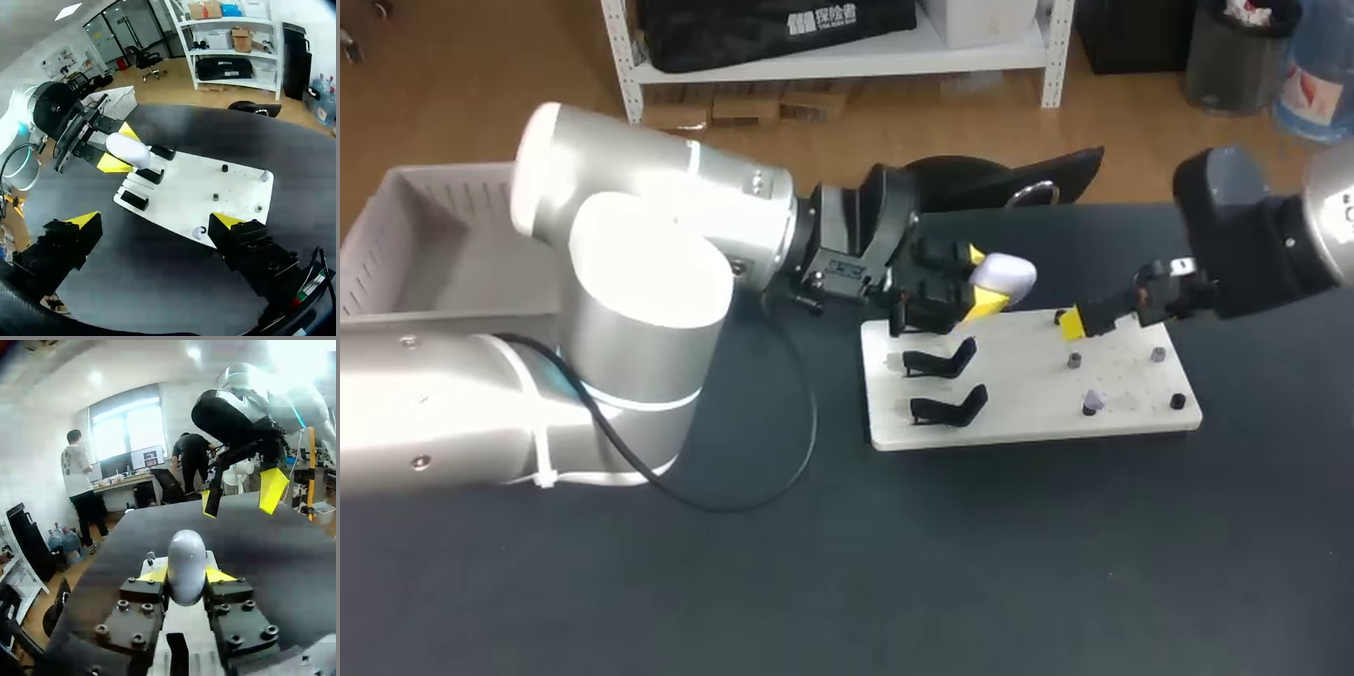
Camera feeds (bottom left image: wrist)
- Estimate how far from the lens the white earbud case at (186, 553) is. A rough figure will do.
- 8 cm
- Next, the distance between point (162, 527) and the white earbud case at (186, 553). A rough figure will do.
- 39 cm
- How much distance lies between point (264, 551) and point (110, 542), point to point? A rough figure will do.
- 44 cm
- distance camera point (264, 551)
A rough figure will do.
- 26 cm
- Could you tell me how far apart point (215, 444) and point (137, 543) really are? A rough figure will do.
- 262 cm
- Need the closer of point (282, 564) and point (137, 543) to the camera.
- point (282, 564)
- Quick one: point (110, 542) nearer the lens than point (160, 418)?
- yes
- At what distance from the camera does point (162, 527) appear? A rough figure will do.
- 47 cm
